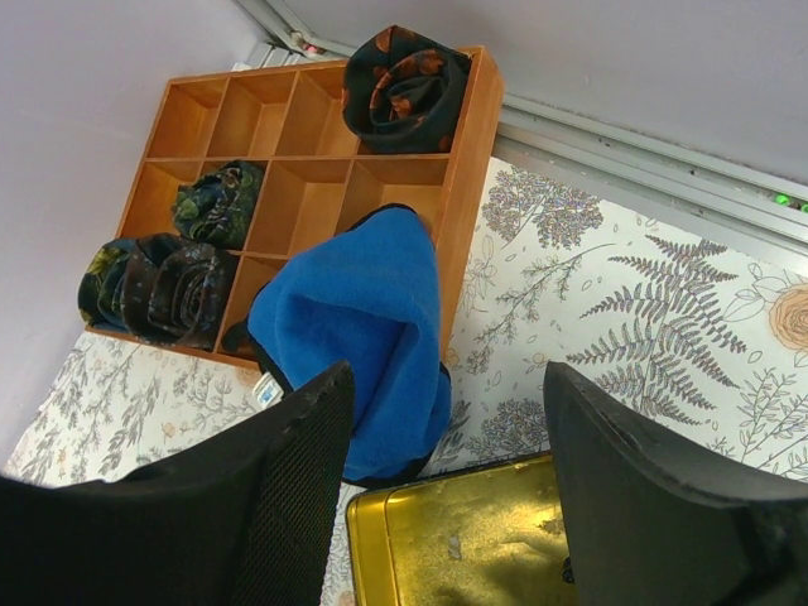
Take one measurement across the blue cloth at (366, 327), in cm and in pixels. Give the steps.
Physical span ≈ 13.5 cm
Opposite edges: (315, 246), (437, 438)
Span in the image = √((437 - 315)² + (438 - 246)²) = 227 px
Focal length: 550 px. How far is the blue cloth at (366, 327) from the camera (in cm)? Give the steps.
Depth = focal length · physical span / span in the image = 550 · 13.5 / 227 = 32.7 cm
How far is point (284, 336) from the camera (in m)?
0.32
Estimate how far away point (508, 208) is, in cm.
40.6
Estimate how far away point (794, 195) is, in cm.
36.9
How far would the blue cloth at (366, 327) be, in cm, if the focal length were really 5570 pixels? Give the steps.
Depth = focal length · physical span / span in the image = 5570 · 13.5 / 227 = 331.3 cm
